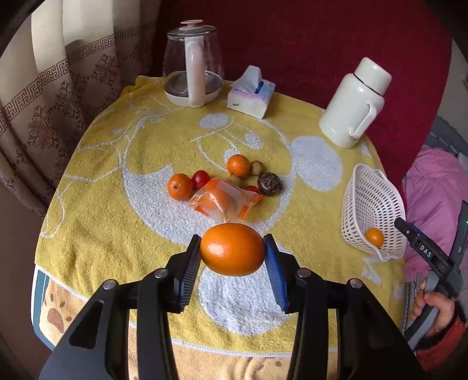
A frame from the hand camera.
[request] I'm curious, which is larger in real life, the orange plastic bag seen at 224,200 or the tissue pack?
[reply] tissue pack
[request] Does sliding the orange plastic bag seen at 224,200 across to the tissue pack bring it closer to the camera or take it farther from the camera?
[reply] farther
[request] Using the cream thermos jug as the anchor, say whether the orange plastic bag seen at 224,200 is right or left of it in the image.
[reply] left
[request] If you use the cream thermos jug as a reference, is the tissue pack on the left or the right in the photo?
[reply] left
